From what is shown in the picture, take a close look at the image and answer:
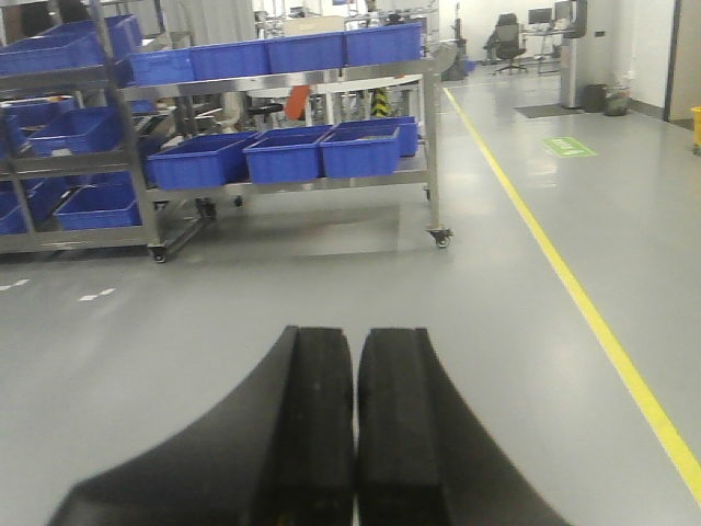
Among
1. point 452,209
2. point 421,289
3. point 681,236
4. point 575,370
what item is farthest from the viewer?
point 452,209

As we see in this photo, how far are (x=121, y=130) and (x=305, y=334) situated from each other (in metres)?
2.671

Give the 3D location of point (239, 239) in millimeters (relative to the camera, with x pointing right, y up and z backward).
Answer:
(-573, -10, -2952)

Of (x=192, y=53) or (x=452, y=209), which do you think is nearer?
(x=192, y=53)

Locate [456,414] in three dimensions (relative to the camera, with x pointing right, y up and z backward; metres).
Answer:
(0.018, -0.028, -0.086)

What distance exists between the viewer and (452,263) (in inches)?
94.58

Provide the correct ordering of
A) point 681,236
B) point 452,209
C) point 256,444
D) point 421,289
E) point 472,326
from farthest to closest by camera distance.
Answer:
point 452,209 → point 681,236 → point 421,289 → point 472,326 → point 256,444

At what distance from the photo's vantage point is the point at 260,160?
2433 mm

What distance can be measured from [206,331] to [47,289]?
101.0 cm

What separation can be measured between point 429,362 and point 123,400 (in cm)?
180.1

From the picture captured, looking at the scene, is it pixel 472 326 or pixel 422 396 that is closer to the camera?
pixel 422 396

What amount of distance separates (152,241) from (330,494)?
2.758 meters

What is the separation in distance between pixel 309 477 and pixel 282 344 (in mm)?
32

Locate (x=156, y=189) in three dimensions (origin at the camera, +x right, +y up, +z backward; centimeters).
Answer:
(-89.5, 23.0, -257.8)

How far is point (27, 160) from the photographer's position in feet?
8.492

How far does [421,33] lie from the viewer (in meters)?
2.305

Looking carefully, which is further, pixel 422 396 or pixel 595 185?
pixel 595 185

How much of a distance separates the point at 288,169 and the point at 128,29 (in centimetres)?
114.0

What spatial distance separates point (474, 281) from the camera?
2228 mm

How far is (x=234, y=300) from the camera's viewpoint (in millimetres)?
2257

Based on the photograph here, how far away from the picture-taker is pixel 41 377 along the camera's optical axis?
185.6cm

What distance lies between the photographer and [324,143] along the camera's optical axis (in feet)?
7.897

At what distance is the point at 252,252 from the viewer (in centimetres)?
275.7
